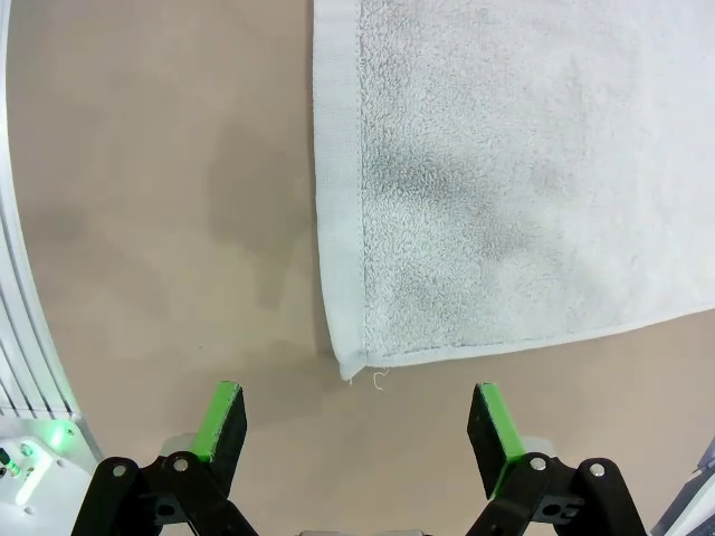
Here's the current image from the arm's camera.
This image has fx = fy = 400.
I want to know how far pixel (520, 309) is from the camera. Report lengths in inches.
Around 7.5in
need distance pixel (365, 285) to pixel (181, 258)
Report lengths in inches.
Around 3.1in
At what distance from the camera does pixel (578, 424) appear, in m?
Around 0.236m
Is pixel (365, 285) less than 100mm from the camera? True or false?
False
